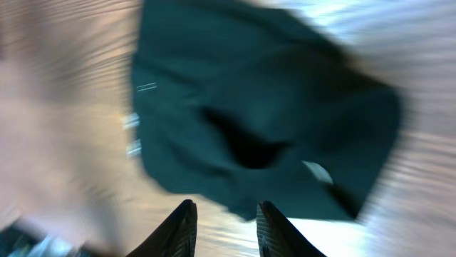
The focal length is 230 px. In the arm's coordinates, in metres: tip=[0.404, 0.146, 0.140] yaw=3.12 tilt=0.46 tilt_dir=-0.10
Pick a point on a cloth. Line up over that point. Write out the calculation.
Cloth: pixel (255, 104)
Spot straight below the gripper: (296, 110)
Offset right in the image ≈ -0.041 m
Offset up in the image ≈ 0.000 m
Image right, in the arm's axes = (cos(yaw), sin(yaw)) = (cos(3.12), sin(3.12)) = (-1.000, 0.022)
Image up, in the arm's axes = (-sin(yaw), cos(yaw)) = (-0.022, -1.000)
Move = offset right * image right + offset up * image up = -0.041 * (-1.000, 0.022) + 0.000 * (-0.022, -1.000) = (0.041, -0.001) m
Target = tip + move = (0.404, 0.146) + (0.041, -0.001) = (0.445, 0.145) m
Length of the move = sqrt(0.041^2 + (-0.001)^2) = 0.041 m
Already lined up (within 0.02 m)? 0.041 >= 0.02, so no
